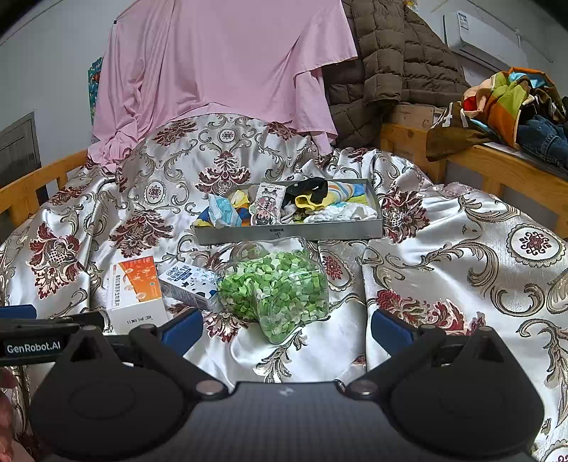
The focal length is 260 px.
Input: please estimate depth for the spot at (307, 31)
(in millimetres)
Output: 751 mm
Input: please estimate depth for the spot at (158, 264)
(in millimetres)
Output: 411 mm
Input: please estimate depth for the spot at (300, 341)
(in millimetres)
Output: 270 mm
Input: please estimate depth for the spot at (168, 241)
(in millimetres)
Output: 487 mm
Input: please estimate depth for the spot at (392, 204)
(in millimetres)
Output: 457 mm
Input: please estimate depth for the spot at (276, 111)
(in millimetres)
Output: 1034 mm
